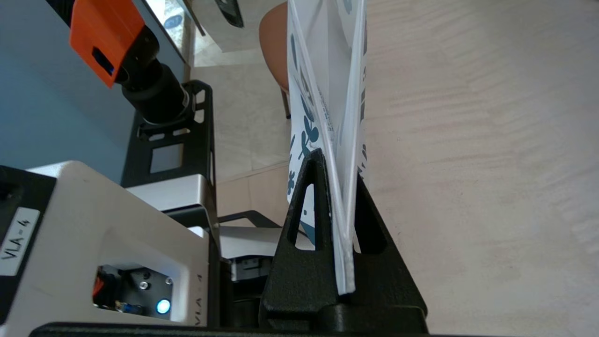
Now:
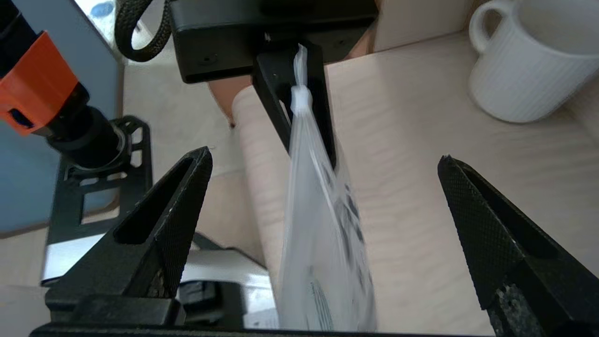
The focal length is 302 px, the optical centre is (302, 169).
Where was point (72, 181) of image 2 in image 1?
[142, 137]
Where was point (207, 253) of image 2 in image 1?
[265, 230]
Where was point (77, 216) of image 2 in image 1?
[147, 167]
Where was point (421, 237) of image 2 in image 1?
[525, 134]
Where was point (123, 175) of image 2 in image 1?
[187, 130]
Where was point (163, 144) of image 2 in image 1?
[223, 136]
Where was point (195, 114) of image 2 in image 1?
[254, 107]
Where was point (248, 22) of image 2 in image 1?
out of view
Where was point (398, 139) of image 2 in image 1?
[485, 42]
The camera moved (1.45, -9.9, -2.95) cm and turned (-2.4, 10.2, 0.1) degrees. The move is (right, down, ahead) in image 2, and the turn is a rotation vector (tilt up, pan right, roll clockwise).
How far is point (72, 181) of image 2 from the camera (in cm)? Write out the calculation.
Same point in image 1: (142, 137)
Lens distortion: small
Corrected for the turn = (142, 137) rotated by (2.4, -10.2, -0.1) degrees = (64, 120)
Shift in y = 120 − 181 = -61 px
Pixels from centre = 120 − 169 = -49 px
Depth = (focal length × move down − pixels from centre × move ahead) / shift = (302 × (-9.9) − (-49) × (-2.95)) / (-61) = (-2989.8 − 144.55) / (-61) = -3134.35 / (-61) = 51.4 cm
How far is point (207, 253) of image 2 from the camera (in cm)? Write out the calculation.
Same point in image 1: (265, 230)
Lens distortion: small
Corrected for the turn = (265, 230) rotated by (2.4, -10.2, -0.1) degrees = (209, 219)
Shift in y = 219 − 253 = -34 px
Pixels from centre = 219 − 169 = 50 px
Depth = (focal length × move down − pixels from centre × move ahead) / shift = (302 × (-9.9) − 50 × (-2.95)) / (-34) = (-2989.8 − (-147.5)) / (-34) = -2842.3 / (-34) = 83.6 cm
